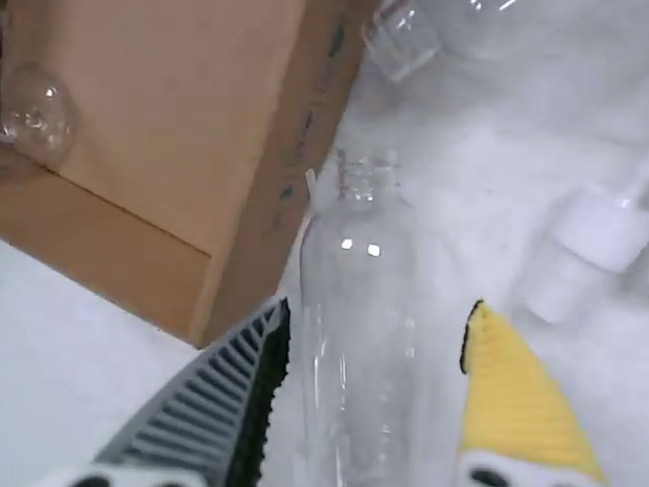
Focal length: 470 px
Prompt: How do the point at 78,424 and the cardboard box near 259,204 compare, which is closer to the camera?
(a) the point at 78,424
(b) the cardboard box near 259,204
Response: b

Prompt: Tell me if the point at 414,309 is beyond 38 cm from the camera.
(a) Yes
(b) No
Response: b

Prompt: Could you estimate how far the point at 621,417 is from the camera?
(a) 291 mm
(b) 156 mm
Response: b

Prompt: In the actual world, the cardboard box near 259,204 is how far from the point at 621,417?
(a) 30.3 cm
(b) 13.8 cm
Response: b

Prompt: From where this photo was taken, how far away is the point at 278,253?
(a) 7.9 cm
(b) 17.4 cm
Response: b

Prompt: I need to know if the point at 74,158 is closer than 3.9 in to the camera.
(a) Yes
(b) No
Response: b

